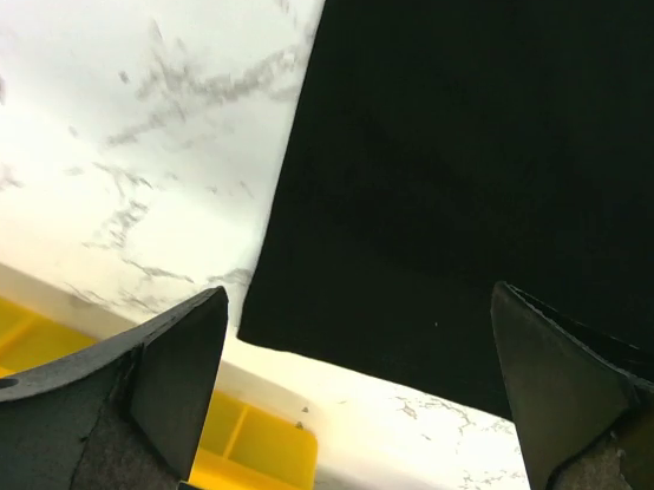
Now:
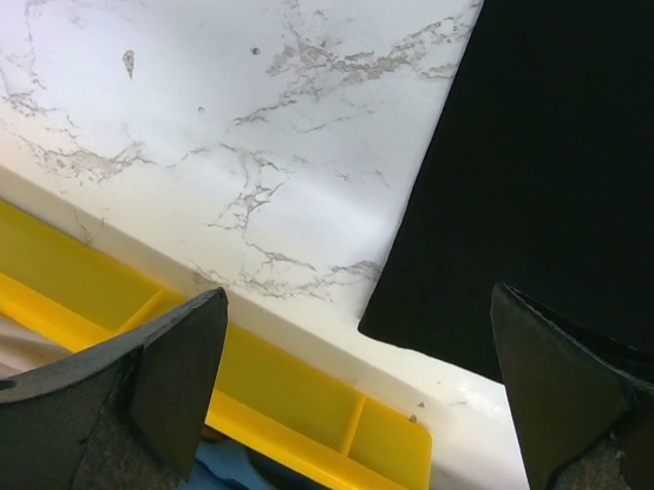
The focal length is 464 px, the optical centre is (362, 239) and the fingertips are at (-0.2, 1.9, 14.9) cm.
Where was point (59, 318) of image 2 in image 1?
out of view
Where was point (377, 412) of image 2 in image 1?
[261, 420]
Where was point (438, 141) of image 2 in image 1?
[291, 154]
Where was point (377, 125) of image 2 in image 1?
[238, 142]
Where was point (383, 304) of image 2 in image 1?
[258, 308]
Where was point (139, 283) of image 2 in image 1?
[4, 311]
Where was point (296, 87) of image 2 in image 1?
[164, 110]
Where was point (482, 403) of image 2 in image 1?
[364, 401]
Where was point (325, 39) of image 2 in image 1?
[186, 66]
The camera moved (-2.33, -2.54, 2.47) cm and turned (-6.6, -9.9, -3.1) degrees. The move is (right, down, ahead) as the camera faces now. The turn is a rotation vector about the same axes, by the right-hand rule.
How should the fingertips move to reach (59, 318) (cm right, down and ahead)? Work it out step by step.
In image 1: out of view, so can't triangulate
Depth by eye ≈ 20.8 cm
Right of the camera = (x − centre x) × depth / focal length = (59 − 362) × 20.8 / 464 = -13.6 cm
Down from the camera = (y − centre y) × depth / focal length = (318 − 239) × 20.8 / 464 = 3.5 cm
From the fingertips = (right, down, depth) − fingertips = (-13.6, 3.5, 20.8) − (-0.2, 1.9, 14.9) = (-13.4, 1.6, 5.9) cm
Is that point where the fingertips would close? no
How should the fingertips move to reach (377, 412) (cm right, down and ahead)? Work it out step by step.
In image 1: (261, 420)
Lens distortion: small
Corrected for the turn = (261, 420) rotated by (6.6, 9.9, 3.1) degrees = (337, 354)
Parallax in y = 354 − 412 = -58 px
Pixels from centre = 354 − 239 = 115 px
Depth = (focal length × move down − pixels from centre × move ahead) / parallax = (464 × (-2.54) − 115 × 2.47) / (-58) = (-1178.56 − 284.05) / (-58) = -1462.61 / (-58) = 25.2 cm
Right of the camera = (x − centre x) × depth / focal length = (377 − 362) × 25.2 / 464 = 0.8 cm
Down from the camera = (y − centre y) × depth / focal length = (412 − 239) × 25.2 / 464 = 9.4 cm
From the fingertips = (right, down, depth) − fingertips = (0.8, 9.4, 25.2) − (-0.2, 1.9, 14.9) = (1.0, 7.5, 10.3) cm
Is that point where the fingertips would close? no
